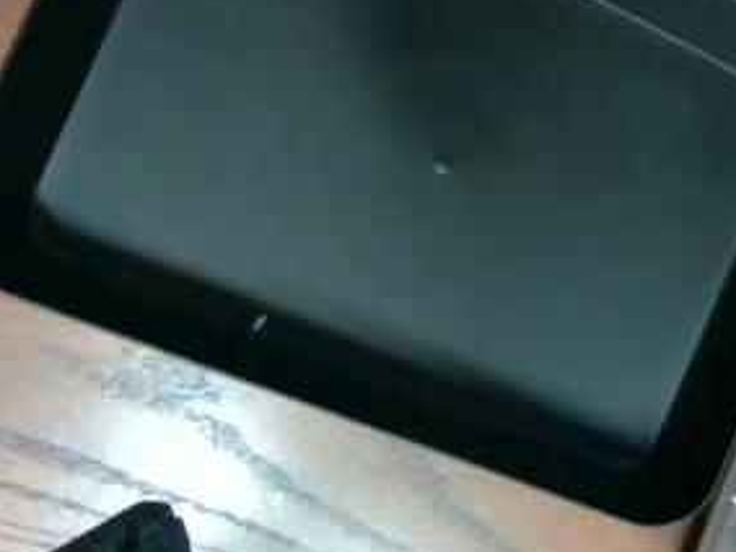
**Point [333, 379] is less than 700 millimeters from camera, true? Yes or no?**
Yes

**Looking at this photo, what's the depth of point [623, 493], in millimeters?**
From the lens, point [623, 493] is about 320 millimeters away.

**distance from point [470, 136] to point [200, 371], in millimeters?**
The vector from point [470, 136] to point [200, 371] has a length of 132 millimeters.

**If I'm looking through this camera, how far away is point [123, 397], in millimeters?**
Point [123, 397] sits 327 millimeters from the camera.

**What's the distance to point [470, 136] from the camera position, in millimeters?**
Judging by eye, point [470, 136] is 318 millimeters from the camera.

